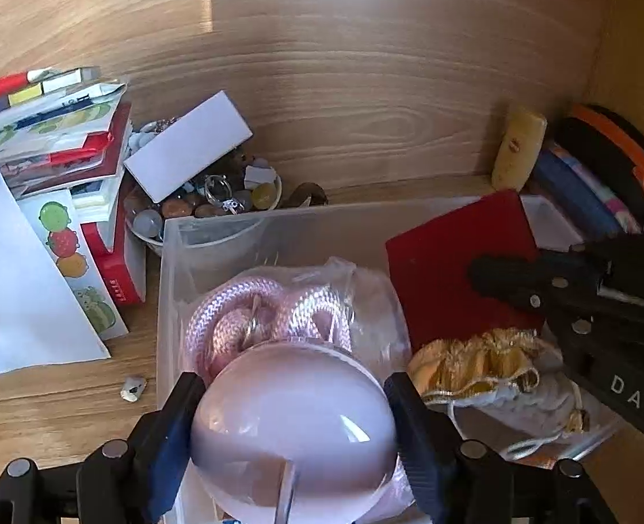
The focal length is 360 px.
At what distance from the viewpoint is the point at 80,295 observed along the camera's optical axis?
16.9cm

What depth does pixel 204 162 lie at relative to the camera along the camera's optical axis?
0.190 meters

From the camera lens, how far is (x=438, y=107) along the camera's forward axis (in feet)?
0.998

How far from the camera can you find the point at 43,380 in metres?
0.168

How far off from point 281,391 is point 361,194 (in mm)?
263

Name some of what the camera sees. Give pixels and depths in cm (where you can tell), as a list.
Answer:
- round pale pink case (297,442): 7.9 cm
- clear plastic bin (205,229)
- bagged pink rope (239,310)

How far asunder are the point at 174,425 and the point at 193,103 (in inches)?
8.69

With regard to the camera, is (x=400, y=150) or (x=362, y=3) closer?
(x=362, y=3)

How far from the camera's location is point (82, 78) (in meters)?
0.151

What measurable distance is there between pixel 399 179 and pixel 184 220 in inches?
9.42

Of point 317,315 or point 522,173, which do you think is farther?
point 522,173

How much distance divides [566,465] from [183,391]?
0.350 feet

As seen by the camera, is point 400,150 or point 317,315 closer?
point 317,315

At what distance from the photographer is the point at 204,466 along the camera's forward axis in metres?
0.083

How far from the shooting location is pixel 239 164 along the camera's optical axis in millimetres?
225

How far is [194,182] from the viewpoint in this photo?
8.03 inches

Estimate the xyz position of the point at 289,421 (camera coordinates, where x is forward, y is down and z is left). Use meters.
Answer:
(0.080, 0.039, 0.008)

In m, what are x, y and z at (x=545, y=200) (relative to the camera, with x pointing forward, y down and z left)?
(0.223, -0.049, -0.166)
